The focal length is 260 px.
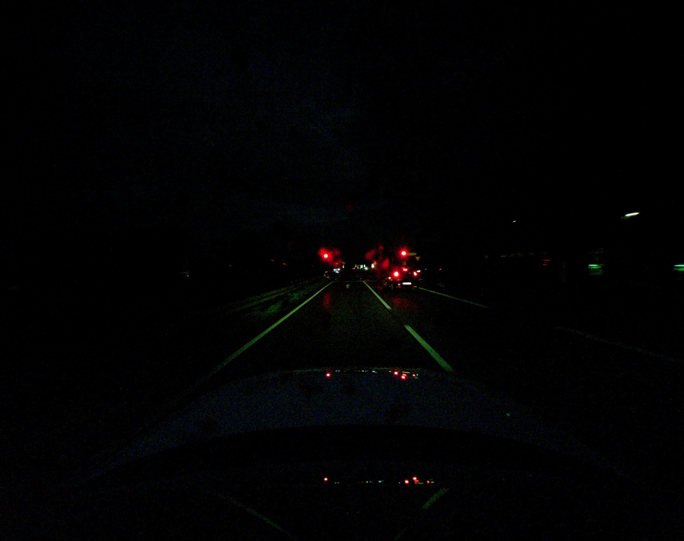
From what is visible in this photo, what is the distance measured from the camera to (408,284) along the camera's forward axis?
1533 cm

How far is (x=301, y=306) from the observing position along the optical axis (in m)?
10.5

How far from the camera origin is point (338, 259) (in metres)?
60.1

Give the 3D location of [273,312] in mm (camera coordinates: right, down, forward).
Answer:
(-2389, 1389, 8367)

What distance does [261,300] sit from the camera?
8733 millimetres

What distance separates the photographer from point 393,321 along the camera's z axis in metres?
7.15

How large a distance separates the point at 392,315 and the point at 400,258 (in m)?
27.4

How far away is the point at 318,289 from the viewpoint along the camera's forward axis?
18335 mm

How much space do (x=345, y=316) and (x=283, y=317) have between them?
1.94 metres

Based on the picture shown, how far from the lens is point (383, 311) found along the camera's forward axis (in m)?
8.82

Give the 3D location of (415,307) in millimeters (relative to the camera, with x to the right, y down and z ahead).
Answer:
(2595, 1432, 9700)

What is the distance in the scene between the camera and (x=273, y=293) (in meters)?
10.4

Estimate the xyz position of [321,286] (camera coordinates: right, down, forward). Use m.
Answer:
(-2.13, 1.42, 21.20)

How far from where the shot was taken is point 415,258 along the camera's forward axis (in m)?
34.8
